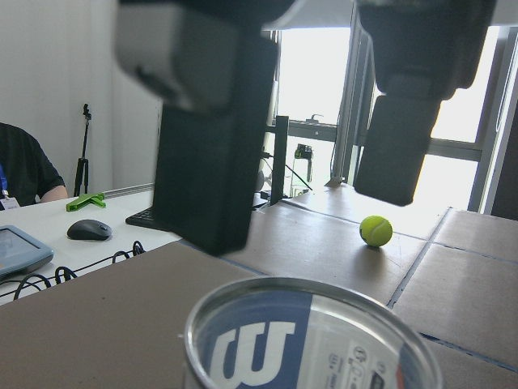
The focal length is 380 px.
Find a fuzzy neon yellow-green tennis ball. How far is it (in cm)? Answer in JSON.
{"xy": [375, 227], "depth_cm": 77.6}
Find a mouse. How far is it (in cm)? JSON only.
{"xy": [87, 228], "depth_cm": 96.0}
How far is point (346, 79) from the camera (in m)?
1.369
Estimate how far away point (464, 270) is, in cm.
71.7
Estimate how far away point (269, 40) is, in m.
0.084
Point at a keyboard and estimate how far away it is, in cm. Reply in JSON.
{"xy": [142, 219], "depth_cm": 109.0}
